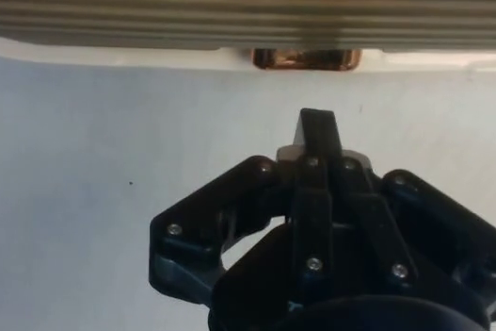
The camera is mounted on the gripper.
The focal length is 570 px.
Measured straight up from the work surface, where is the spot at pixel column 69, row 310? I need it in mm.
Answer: about 0mm
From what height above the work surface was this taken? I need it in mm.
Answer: about 390mm
